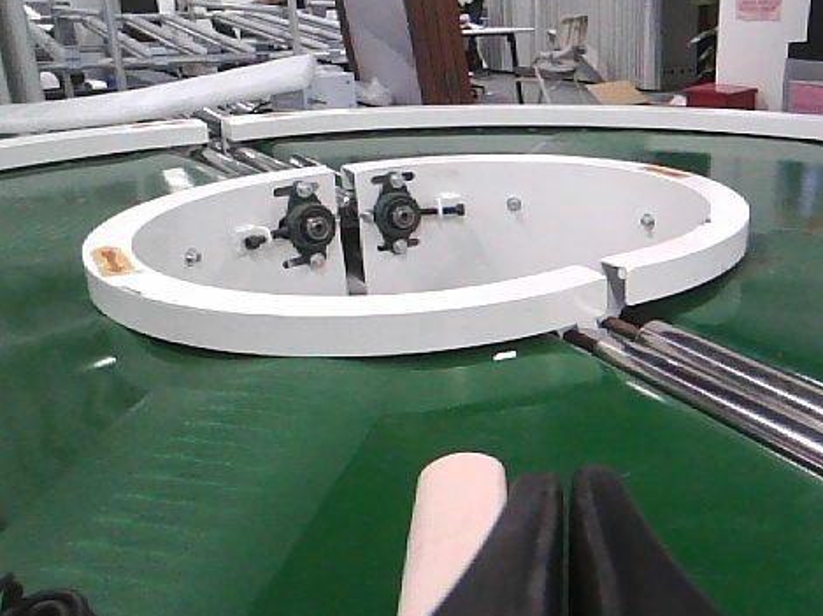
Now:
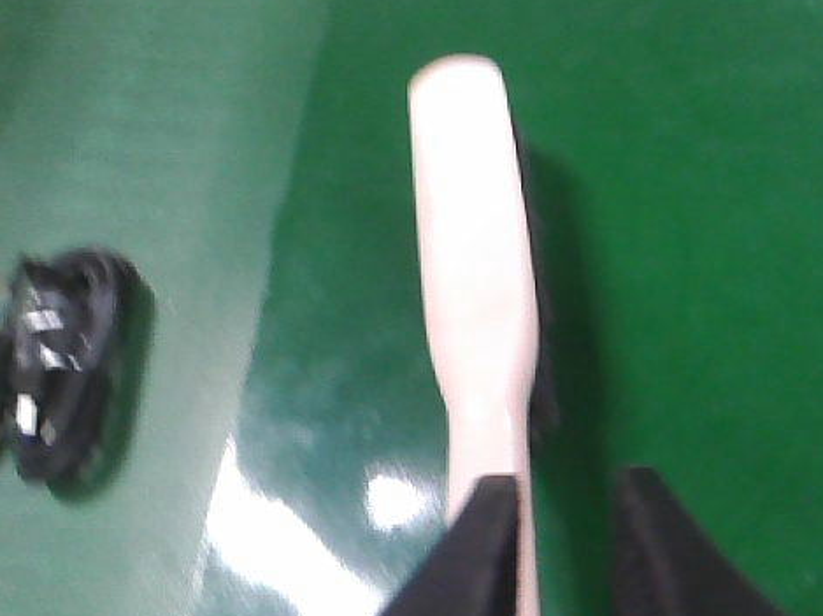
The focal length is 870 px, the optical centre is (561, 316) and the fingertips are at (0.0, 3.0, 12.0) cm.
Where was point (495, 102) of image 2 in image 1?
[493, 479]
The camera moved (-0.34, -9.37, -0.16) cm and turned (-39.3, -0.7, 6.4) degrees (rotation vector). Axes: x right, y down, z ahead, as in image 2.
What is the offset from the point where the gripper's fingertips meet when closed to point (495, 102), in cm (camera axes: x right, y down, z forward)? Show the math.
Same point in image 1: (493, 479)
Lens distortion: small
Without the rotation = (493, 479) rotated by (39.3, 0.7, -6.4) degrees = (480, -151)
Disparity in y = -151 − 102 = -253 px
Pixels from centre = -151 − 316 = -467 px
Depth = (focal length × move down − pixels from centre × move ahead) / disparity = (870 × (-9.37) − (-467) × (-0.16)) / (-253) = (-8151.9 − 74.72) / (-253) = -8226.62 / (-253) = 32.5 cm
Right of the camera = (x − centre x) × depth / focal length = (495 − 561) × 32.5 / 870 = -2.5 cm
Down from the camera = (y − centre y) × depth / focal length = (102 − 316) × 32.5 / 870 = -8.0 cm
From the fingertips = (right, down, depth) − fingertips = (-2.5, -8.0, 32.5) − (0.0, 3.0, 12.0) = (-2.5, -11.0, 20.5) cm
Between the fingers? no
